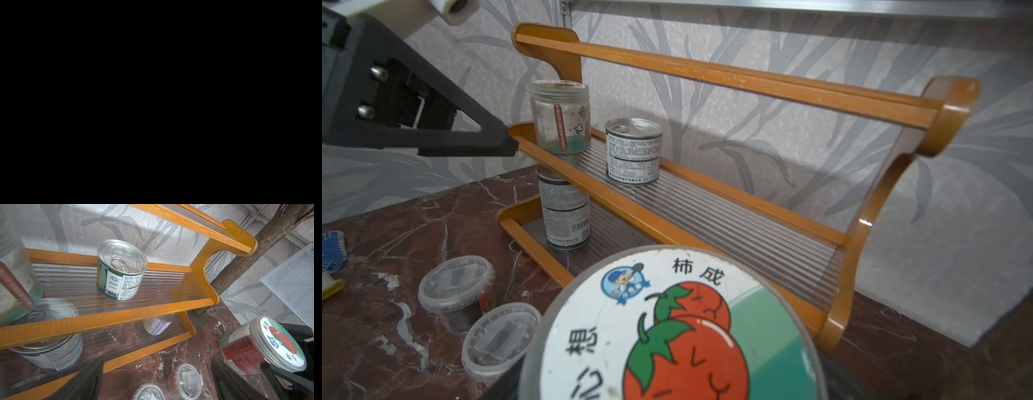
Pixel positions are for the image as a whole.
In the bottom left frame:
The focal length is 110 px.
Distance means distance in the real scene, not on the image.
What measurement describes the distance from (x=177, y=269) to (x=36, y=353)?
329 mm

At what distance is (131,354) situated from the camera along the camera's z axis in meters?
0.278

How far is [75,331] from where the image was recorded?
0.458ft

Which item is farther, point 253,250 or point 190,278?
point 190,278

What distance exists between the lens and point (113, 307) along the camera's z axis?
18.3 cm

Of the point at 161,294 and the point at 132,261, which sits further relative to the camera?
the point at 161,294

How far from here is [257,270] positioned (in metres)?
0.600

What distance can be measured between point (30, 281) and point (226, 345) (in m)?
0.317

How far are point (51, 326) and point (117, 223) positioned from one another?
0.359m

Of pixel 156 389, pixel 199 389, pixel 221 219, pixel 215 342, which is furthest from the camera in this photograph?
pixel 221 219

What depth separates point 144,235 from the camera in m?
0.439

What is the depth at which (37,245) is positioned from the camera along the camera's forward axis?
31.8 cm

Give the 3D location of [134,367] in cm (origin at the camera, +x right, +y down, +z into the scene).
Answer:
(-5.7, 16.1, 28.5)

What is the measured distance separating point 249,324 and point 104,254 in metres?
0.261

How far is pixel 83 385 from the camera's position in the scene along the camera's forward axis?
0.072 metres

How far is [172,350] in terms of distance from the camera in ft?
1.175

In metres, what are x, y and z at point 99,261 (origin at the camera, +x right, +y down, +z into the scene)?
(-0.077, -0.050, 0.149)

